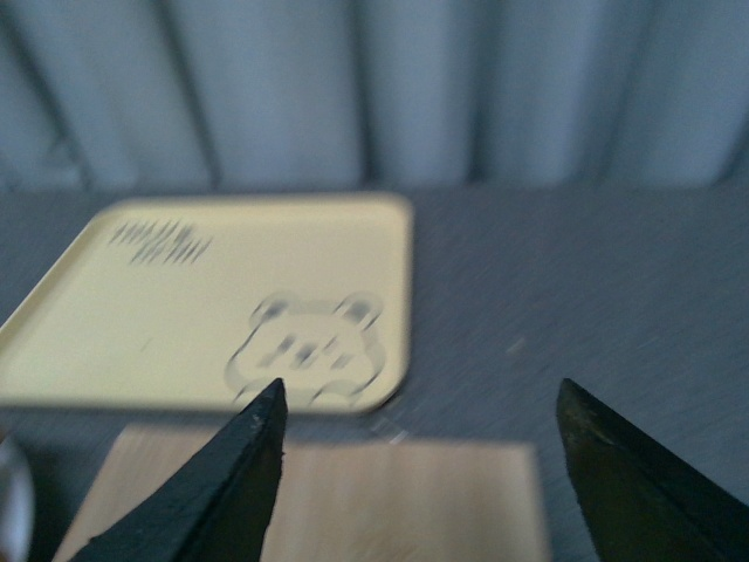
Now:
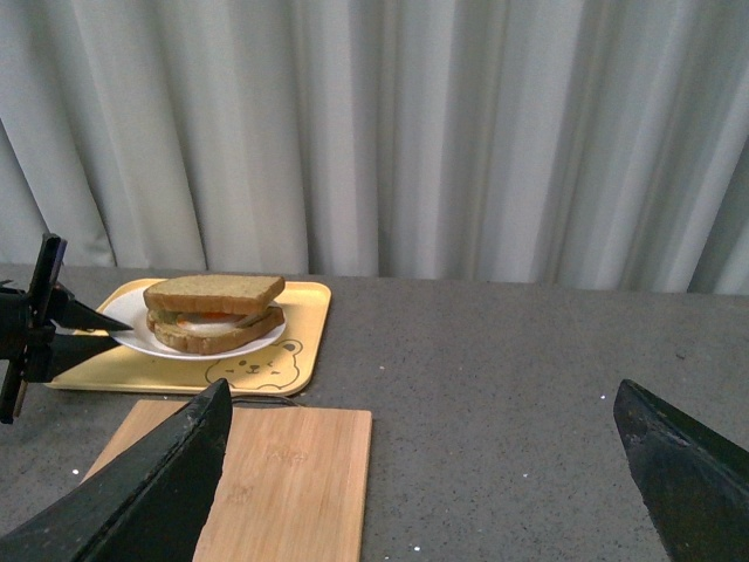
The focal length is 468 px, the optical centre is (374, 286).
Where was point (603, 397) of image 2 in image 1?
out of view
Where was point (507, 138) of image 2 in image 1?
out of view
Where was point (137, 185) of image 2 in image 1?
[84, 55]
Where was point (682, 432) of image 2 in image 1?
on the gripper
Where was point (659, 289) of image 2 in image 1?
out of view
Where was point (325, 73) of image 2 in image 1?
out of view
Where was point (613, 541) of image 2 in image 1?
out of view
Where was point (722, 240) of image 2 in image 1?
out of view
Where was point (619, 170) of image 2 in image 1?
out of view
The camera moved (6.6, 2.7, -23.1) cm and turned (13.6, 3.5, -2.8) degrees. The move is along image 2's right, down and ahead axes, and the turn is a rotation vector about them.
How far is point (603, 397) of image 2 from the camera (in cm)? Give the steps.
Same point in image 1: out of view, so can't triangulate
Depth by eye ≈ 49.3 cm
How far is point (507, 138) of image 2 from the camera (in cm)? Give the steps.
Same point in image 1: out of view, so can't triangulate
Depth by eye ≈ 63.7 cm
